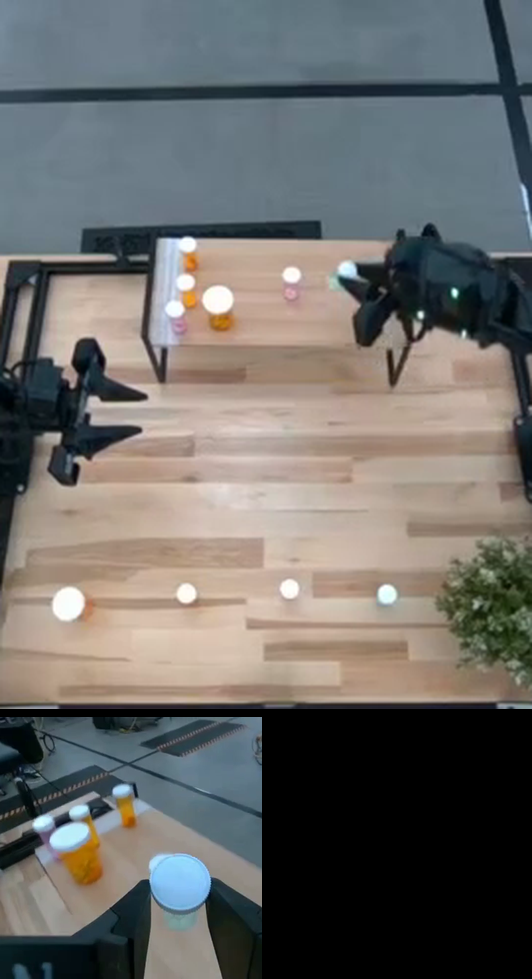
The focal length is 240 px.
Q1. How far apart, point to point, are the surface at [56, 797] and the teal bottle at [181, 886]? In feet, please. Return JSON.
A1. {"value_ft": 9}

Q2. What's nearer the camera in this picture, the teal bottle at [181, 886] or the surface at [252, 747]? Return JSON.
A2. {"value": "teal bottle at [181, 886]"}

Q3. Which object has the greater depth, the surface at [156, 762] or the surface at [1, 897]? Return JSON.
A3. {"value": "surface at [156, 762]"}

Q4. Give me the direct distance from the surface at [207, 780] to the surface at [252, 747]. In feet, please. Return JSON.
A4. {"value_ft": 3}

Q5. Is it the surface at [175, 905] or the surface at [207, 780] that's closer to the camera? Return JSON.
A5. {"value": "surface at [175, 905]"}

